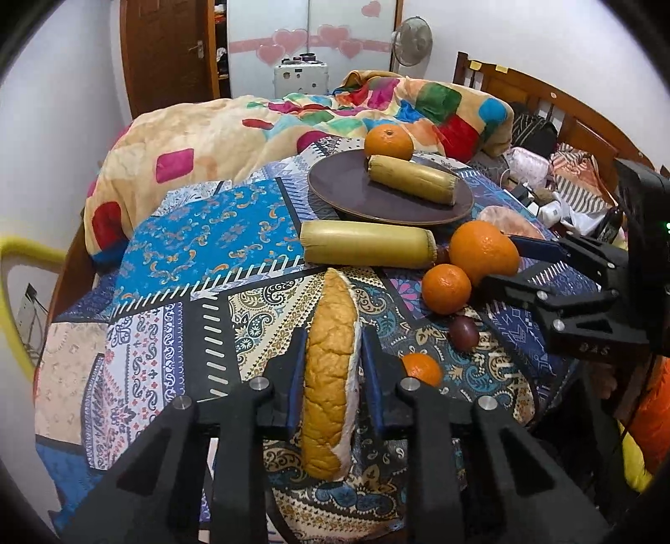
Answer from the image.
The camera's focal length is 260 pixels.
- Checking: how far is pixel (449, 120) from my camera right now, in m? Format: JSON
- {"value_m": 0.612}
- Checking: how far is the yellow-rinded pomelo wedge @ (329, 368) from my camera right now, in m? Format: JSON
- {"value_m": 0.098}
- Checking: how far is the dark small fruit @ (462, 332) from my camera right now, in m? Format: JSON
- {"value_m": 0.150}
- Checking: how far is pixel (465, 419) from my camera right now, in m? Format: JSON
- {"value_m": 0.062}
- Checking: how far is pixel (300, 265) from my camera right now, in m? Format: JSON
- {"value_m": 0.210}
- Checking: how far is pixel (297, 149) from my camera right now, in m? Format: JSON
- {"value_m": 0.446}
